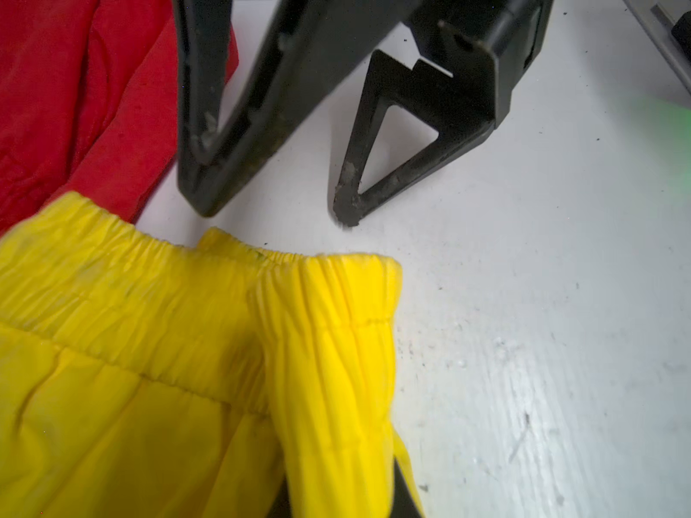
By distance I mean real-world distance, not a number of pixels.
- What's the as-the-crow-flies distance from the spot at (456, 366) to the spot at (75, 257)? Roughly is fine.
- 17 cm
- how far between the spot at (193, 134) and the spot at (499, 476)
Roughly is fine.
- 15 cm
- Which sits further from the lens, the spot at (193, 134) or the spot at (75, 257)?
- the spot at (75, 257)
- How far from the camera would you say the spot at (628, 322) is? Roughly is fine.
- 13 cm
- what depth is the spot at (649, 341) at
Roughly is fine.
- 12 cm
